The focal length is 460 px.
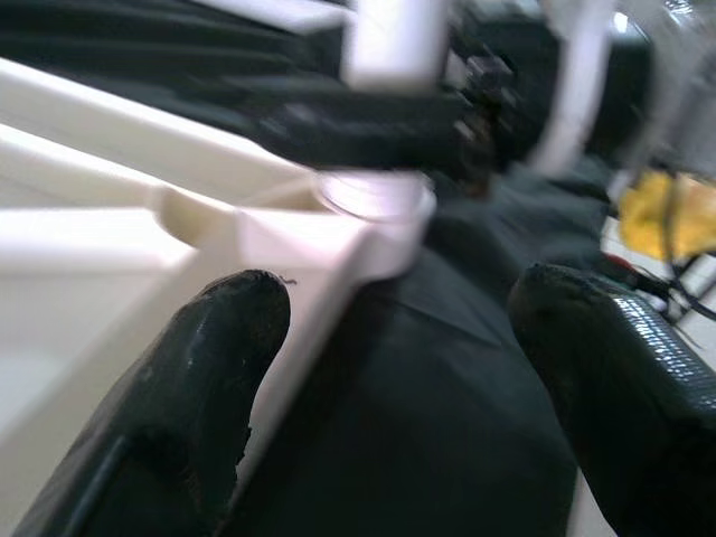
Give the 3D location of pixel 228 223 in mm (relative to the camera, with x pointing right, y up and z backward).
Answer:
(-58, 20, -199)

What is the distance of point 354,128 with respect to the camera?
0.13 m

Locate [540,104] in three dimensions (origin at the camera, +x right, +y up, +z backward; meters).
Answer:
(0.056, 0.051, -0.139)

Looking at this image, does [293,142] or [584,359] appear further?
[293,142]

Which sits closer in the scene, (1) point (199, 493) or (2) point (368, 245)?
(1) point (199, 493)

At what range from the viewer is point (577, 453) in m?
0.08

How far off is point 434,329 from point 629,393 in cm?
15.5

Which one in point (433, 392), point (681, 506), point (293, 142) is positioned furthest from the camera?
point (433, 392)

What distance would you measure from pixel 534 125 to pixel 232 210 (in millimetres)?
127

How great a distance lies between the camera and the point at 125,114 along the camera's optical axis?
0.786ft

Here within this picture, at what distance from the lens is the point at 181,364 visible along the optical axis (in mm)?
62

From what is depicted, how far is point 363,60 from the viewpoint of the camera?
14.2cm

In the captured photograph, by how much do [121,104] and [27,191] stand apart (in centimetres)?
6.7

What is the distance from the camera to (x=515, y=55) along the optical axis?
13.6cm

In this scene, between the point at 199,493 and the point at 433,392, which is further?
the point at 433,392

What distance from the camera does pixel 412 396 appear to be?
0.610 feet

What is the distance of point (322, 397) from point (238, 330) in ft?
0.36

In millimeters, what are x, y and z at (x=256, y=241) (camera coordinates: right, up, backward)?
(-46, 12, -202)

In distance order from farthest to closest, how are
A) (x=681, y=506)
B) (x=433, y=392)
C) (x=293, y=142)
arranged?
(x=433, y=392), (x=293, y=142), (x=681, y=506)

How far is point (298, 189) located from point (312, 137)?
0.10 m

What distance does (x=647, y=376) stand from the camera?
0.06 m

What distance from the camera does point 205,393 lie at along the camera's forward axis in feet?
0.20

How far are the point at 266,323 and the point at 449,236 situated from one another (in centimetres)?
19.9
